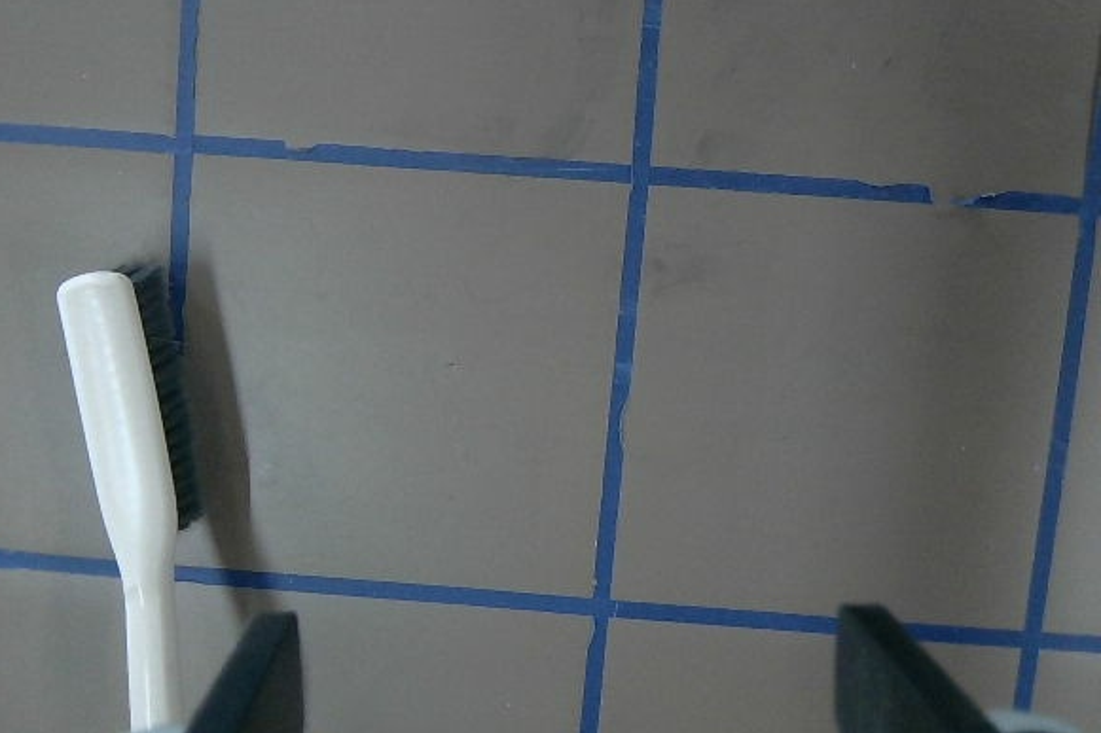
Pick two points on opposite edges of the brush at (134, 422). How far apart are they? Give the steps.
Physical span ≈ 20.4 cm
Edges: (108, 271), (177, 672)
Span in the image = √((177 − 108)² + (672 − 271)²) = 407 px
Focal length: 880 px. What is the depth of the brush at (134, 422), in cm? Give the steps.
Depth = focal length × physical span / span in the image = 880 × 20.4 / 407 = 44.1 cm
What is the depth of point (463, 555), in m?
0.488
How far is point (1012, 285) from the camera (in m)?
0.466
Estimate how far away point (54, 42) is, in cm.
46.8
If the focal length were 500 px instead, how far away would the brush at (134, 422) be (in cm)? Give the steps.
Depth = focal length × physical span / span in the image = 500 × 20.4 / 407 = 25.1 cm
